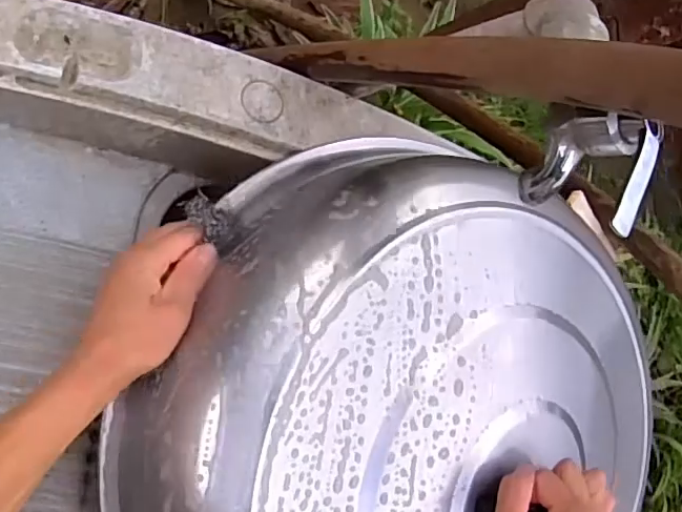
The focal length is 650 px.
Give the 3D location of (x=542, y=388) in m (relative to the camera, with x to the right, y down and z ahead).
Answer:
(0.153, 0.090, 0.463)

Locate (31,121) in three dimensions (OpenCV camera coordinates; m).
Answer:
(-0.242, -0.119, 0.479)

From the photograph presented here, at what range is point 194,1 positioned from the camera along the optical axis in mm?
1433

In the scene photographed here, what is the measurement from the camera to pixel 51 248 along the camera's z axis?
1.623 feet

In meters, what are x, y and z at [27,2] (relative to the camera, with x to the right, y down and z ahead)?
(-0.216, -0.201, 0.420)

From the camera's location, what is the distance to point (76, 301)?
1.628 feet

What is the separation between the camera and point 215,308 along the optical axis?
40.4 centimetres

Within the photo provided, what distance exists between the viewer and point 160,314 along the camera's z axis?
39.8 cm

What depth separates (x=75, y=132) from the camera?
0.497 meters

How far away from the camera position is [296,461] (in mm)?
374

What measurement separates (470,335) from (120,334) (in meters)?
0.232

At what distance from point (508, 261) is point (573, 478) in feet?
0.529

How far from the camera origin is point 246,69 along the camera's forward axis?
50.7 cm

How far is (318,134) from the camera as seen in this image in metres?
0.534
